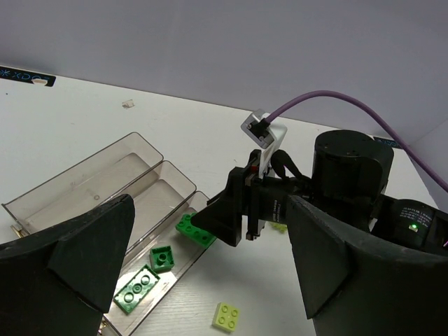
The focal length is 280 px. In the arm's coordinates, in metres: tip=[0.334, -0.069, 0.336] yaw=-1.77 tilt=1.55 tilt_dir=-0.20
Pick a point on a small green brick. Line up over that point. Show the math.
Small green brick: at (226, 318)
Spot straight below the gripper: (141, 314)
Offset right in the image ≈ 0.122 m
Offset up in the image ≈ 0.000 m
Image right, in the arm's axes = (cos(yaw), sin(yaw)) = (cos(-1.77), sin(-1.77)) = (-0.198, -0.980)
Image up, in the arm's axes = (-sin(yaw), cos(yaw)) = (0.980, -0.198)
Move = offset right · image right + offset up · image up = 0.122 · (-0.198, -0.980) + 0.000 · (0.980, -0.198) = (-0.024, -0.120) m
Goal = tip + move = (0.334, -0.069) + (-0.024, -0.120) = (0.310, -0.189) m
Length of the move = √((-0.024)² + (-0.120)²) = 0.122 m
Lined up already (within 0.02 m)? 0.122 ≥ 0.02, so no
